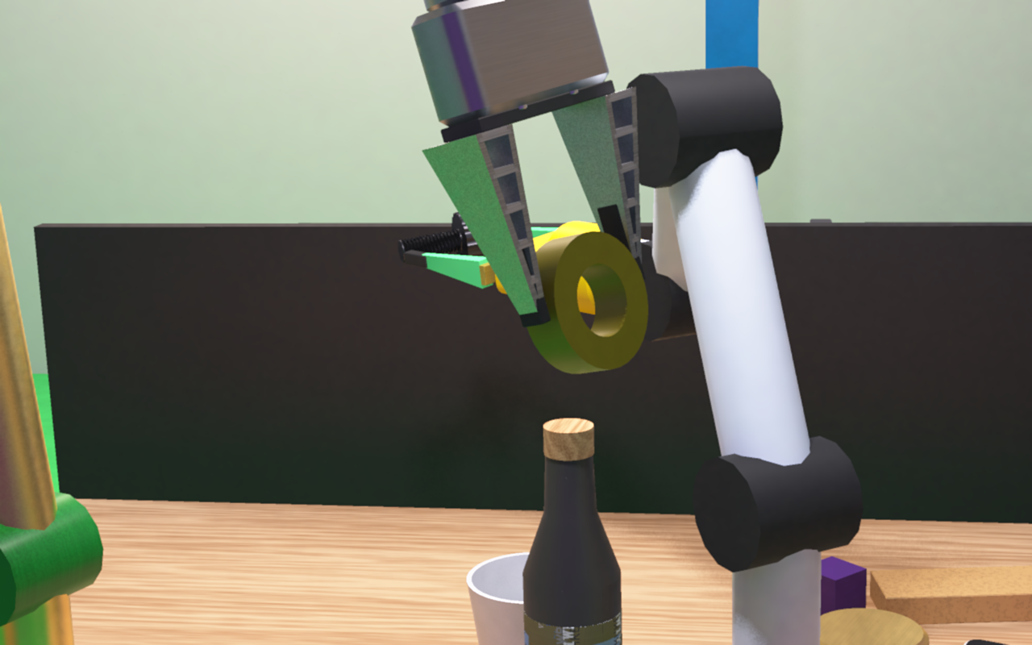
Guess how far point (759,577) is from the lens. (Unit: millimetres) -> 1027
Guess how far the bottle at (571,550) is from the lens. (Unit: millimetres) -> 986
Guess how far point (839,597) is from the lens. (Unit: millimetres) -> 1260
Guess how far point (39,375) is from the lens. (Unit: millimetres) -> 4729
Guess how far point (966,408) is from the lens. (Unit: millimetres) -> 1584
